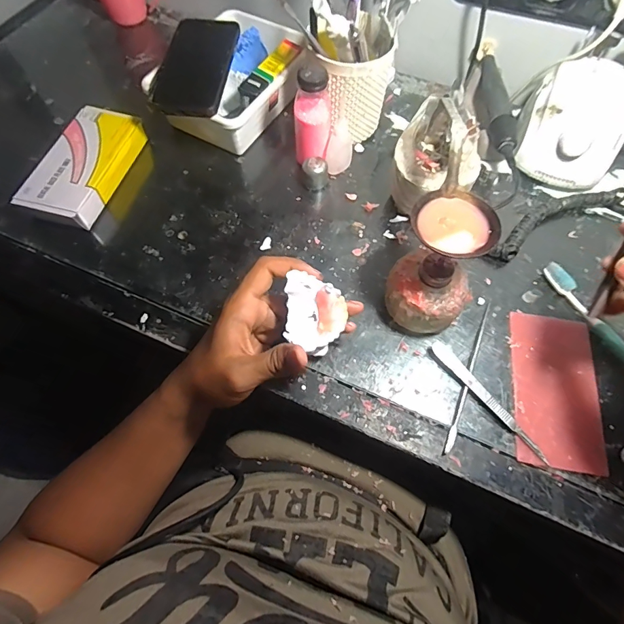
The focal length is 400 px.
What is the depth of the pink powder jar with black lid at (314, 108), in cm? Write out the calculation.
Edge pixels: (312, 62), (312, 157)
Real size across the line of sight ~ 10.5 cm
Apparent size = 157 - 62 = 95 px
Distance from the camera = focal length * real size / apparent size = 400 * 10.5 / 95 = 44.2 cm
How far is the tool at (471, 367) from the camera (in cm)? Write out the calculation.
Edge pixels: (488, 301), (446, 455)
Real size across the line of sight ~ 15.1 cm
Apparent size = sqrt((488 - 446)**2 + (455 - 301)**2) = 160 px
Distance from the camera = focal length * real size / apparent size = 400 * 15.1 / 160 = 37.8 cm
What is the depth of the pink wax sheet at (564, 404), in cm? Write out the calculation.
Edge pixels: (544, 316), (564, 471)
Real size across the line of sight ~ 14.6 cm
Apparent size = sqrt((564 - 544)**2 + (471 - 316)**2) = 156 px
Distance from the camera = focal length * real size / apparent size = 400 * 14.6 / 156 = 37.4 cm
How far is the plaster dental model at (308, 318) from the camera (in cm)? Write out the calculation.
Edge pixels: (314, 276), (314, 357)
Real size across the line of sight ~ 6.4 cm
Apparent size = 357 - 276 = 81 px
Distance from the camera = focal length * real size / apparent size = 400 * 6.4 / 81 = 31.6 cm
